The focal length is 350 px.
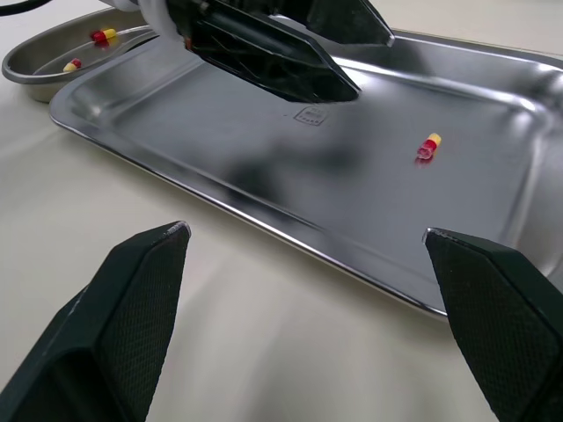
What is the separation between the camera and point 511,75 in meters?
0.222

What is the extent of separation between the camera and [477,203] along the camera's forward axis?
172 millimetres

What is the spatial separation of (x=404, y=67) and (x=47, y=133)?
10.30 inches

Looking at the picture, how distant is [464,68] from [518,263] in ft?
0.703

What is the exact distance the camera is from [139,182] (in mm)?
197

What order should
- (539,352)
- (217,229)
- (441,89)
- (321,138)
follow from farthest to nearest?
(441,89), (321,138), (217,229), (539,352)

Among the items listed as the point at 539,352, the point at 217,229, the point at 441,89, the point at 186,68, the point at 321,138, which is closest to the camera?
the point at 539,352

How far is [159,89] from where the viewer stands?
0.269m

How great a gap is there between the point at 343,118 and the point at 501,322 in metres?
0.183

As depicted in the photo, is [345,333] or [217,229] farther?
[217,229]

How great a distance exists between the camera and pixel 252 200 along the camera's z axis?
6.12 inches

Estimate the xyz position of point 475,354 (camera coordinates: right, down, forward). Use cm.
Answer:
(4.4, 3.2, 7.7)

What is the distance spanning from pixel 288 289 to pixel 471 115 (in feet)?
0.564

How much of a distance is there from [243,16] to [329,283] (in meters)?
0.121

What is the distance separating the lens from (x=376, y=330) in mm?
132

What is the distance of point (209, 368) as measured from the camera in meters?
0.126

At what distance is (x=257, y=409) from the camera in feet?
0.383

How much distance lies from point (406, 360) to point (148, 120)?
0.714 feet

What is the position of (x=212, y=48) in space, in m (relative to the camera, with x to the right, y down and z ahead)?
(-0.033, -0.076, 0.159)

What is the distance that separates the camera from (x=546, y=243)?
134 mm

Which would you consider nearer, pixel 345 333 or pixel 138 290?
pixel 138 290

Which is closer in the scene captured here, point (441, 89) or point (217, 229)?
point (217, 229)

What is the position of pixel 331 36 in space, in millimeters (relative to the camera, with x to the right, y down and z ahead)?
(30, -109, 211)
